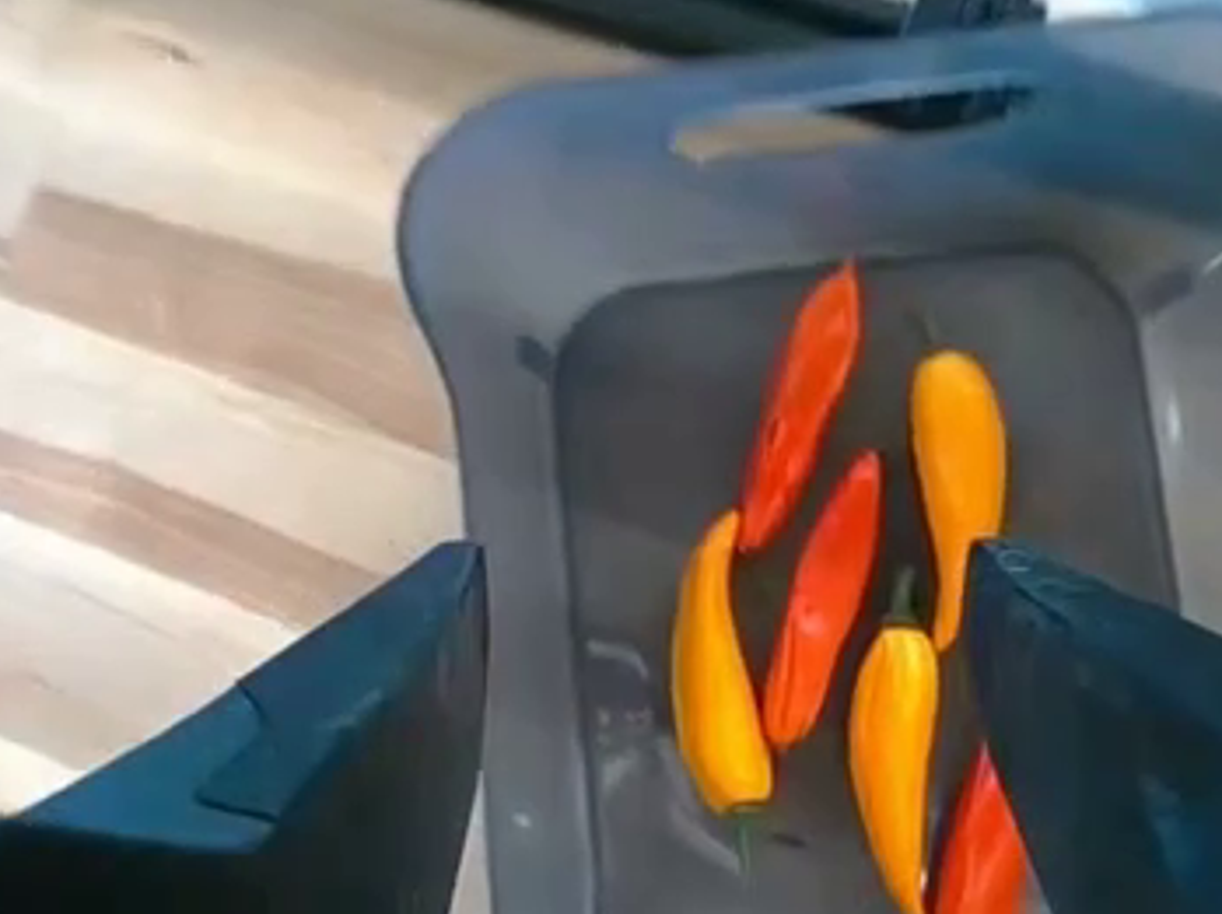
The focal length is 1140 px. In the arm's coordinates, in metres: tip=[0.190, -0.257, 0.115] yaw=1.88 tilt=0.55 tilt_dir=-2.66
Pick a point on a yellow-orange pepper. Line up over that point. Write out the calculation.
Yellow-orange pepper: pixel (716, 712)
Going straight down, the gripper lands at: (759, 594)
Offset right in the picture ≈ -0.009 m
Offset up in the picture ≈ -0.021 m
Picture right, in the arm's axes = (cos(yaw), sin(yaw)) = (cos(1.88), sin(1.88)) = (-0.304, 0.953)
Picture up, in the arm's axes = (-sin(yaw), cos(yaw)) = (-0.953, -0.304)
Move = offset right × picture right + offset up × picture up = -0.009 × (-0.304, 0.953) + (-0.021) × (-0.953, -0.304) = (0.023, -0.002) m
New position = tip + move = (0.190, -0.257) + (0.023, -0.002) = (0.213, -0.259) m
Length of the move = √(0.023² + (-0.002)²) = 0.023 m
Lined up before the move (within 0.02 m)? 0.023 ≥ 0.02, so no
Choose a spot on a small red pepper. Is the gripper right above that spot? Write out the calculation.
Small red pepper: pixel (982, 866)
Going straight down, the gripper lands at: (759, 594)
Offset right in the picture ≈ 0.039 m
Offset up in the picture ≈ -0.049 m
Picture right, in the arm's axes = (cos(yaw), sin(yaw)) = (cos(1.88), sin(1.88)) = (-0.304, 0.953)
Picture up, in the arm's axes = (-sin(yaw), cos(yaw)) = (-0.953, -0.304)
Move = offset right × picture right + offset up × picture up = 0.039 × (-0.304, 0.953) + (-0.049) × (-0.953, -0.304) = (0.035, 0.052) m
New position = tip + move = (0.190, -0.257) + (0.035, 0.052) = (0.225, -0.205) m
Length of the move = √(0.035² + 0.052²) = 0.063 m
Lined up (within 0.02 m)? 0.063 ≥ 0.02, so no
